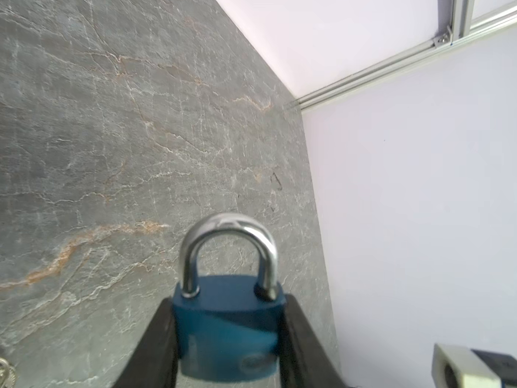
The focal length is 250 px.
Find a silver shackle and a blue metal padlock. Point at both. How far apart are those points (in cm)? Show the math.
Silver shackle: at (224, 222), depth ≈ 7.4 cm
Blue metal padlock: at (229, 313), depth ≈ 7.7 cm
Difference across the image ≈ 2.7 cm
Depth difference = 7.7 - 7.4 = 0.3 cm
Straight-line distance = √(difference across the image² + depth difference²) = √(2.7² + 0.3²) = 2.7 cm
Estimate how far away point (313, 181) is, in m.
0.740
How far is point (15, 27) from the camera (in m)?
0.187
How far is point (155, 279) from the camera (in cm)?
23.2
